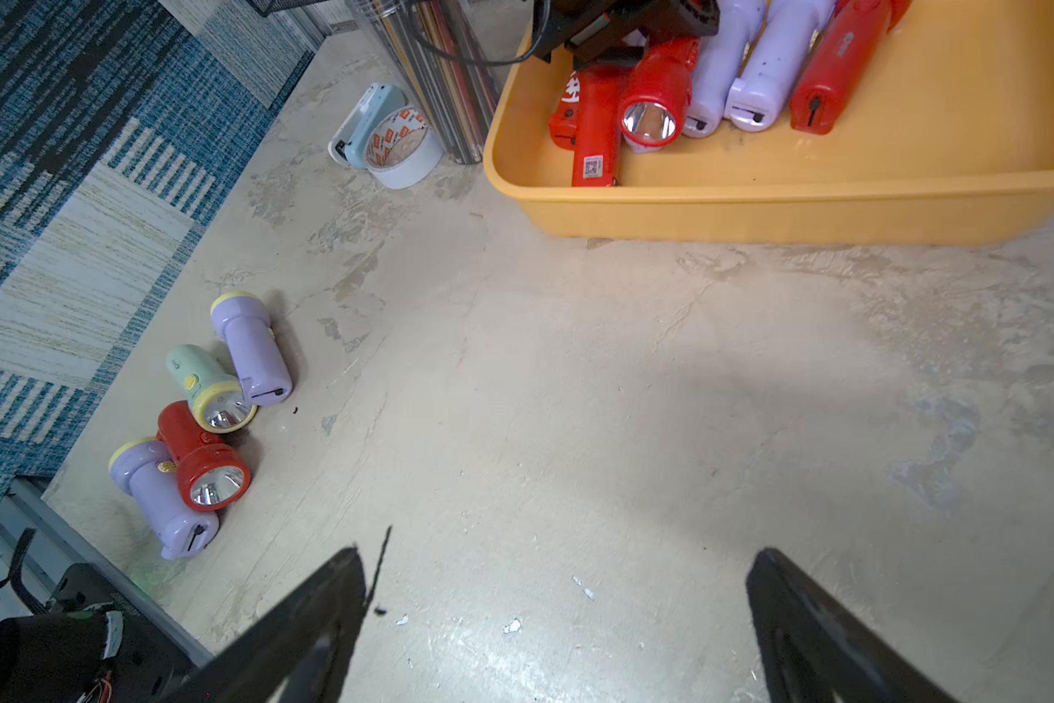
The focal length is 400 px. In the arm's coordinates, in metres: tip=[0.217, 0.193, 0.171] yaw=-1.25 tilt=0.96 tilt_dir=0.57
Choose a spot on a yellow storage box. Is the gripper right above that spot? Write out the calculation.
Yellow storage box: pixel (984, 121)
Going straight down, the gripper lands at: (651, 568)
Error right in the image ≈ 0.238 m
Error up in the image ≈ 0.248 m
Image right, in the arm's axes = (cos(yaw), sin(yaw)) = (cos(-1.25), sin(-1.25)) = (0.315, -0.949)
Image up, in the arm's axes = (-sin(yaw), cos(yaw)) = (0.949, 0.315)
Move = error right · image right + error up · image up = 0.238 · (0.315, -0.949) + 0.248 · (0.949, 0.315) = (0.310, -0.148) m
Target = tip + move = (0.217, 0.193) + (0.310, -0.148) = (0.527, 0.045) m
Length of the move = √(0.310² + (-0.148)²) = 0.344 m
Lined up (within 0.02 m)? 0.344 ≥ 0.02, so no
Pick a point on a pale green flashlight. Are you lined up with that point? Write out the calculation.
Pale green flashlight: pixel (217, 400)
Going straight down, the gripper lands at: (651, 568)
Error right in the image ≈ -0.373 m
Error up in the image ≈ 0.121 m
Image right, in the arm's axes = (cos(yaw), sin(yaw)) = (cos(-1.25), sin(-1.25)) = (0.315, -0.949)
Image up, in the arm's axes = (-sin(yaw), cos(yaw)) = (0.949, 0.315)
Move = error right · image right + error up · image up = -0.373 · (0.315, -0.949) + 0.121 · (0.949, 0.315) = (-0.003, 0.392) m
Target = tip + move = (0.217, 0.193) + (-0.003, 0.392) = (0.214, 0.585) m
Length of the move = √((-0.003)² + 0.392²) = 0.392 m
Lined up (within 0.02 m)? 0.392 ≥ 0.02, so no
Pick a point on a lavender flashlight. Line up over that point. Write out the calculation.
Lavender flashlight: pixel (240, 318)
Going straight down, the gripper lands at: (651, 568)
Error right in the image ≈ -0.371 m
Error up in the image ≈ 0.196 m
Image right, in the arm's axes = (cos(yaw), sin(yaw)) = (cos(-1.25), sin(-1.25)) = (0.315, -0.949)
Image up, in the arm's axes = (-sin(yaw), cos(yaw)) = (0.949, 0.315)
Move = error right · image right + error up · image up = -0.371 · (0.315, -0.949) + 0.196 · (0.949, 0.315) = (0.069, 0.414) m
Target = tip + move = (0.217, 0.193) + (0.069, 0.414) = (0.286, 0.607) m
Length of the move = √(0.069² + 0.414²) = 0.420 m
Already lined up (within 0.02 m)? 0.420 ≥ 0.02, so no
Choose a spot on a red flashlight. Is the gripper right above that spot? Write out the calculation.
Red flashlight: pixel (212, 474)
Going straight down, the gripper lands at: (651, 568)
Error right in the image ≈ -0.350 m
Error up in the image ≈ 0.059 m
Image right, in the arm's axes = (cos(yaw), sin(yaw)) = (cos(-1.25), sin(-1.25)) = (0.315, -0.949)
Image up, in the arm's axes = (-sin(yaw), cos(yaw)) = (0.949, 0.315)
Move = error right · image right + error up · image up = -0.350 · (0.315, -0.949) + 0.059 · (0.949, 0.315) = (-0.054, 0.351) m
Target = tip + move = (0.217, 0.193) + (-0.054, 0.351) = (0.163, 0.544) m
Length of the move = √((-0.054)² + 0.351²) = 0.355 m
Lined up (within 0.02 m)? 0.355 ≥ 0.02, so no
